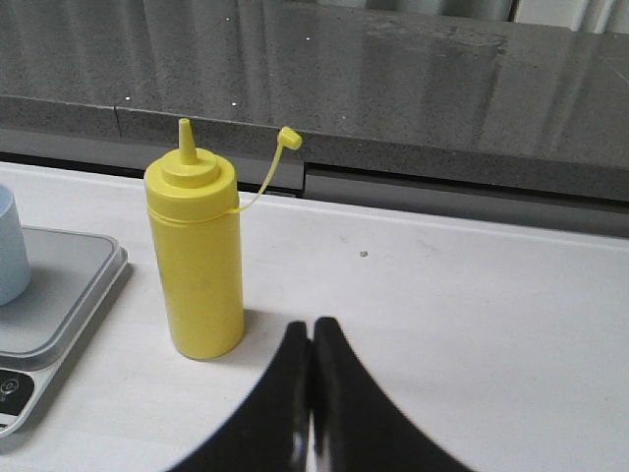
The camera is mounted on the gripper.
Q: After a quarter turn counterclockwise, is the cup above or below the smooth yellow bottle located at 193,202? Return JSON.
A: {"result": "below"}
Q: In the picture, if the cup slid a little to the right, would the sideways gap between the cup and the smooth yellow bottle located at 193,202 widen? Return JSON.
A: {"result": "no"}
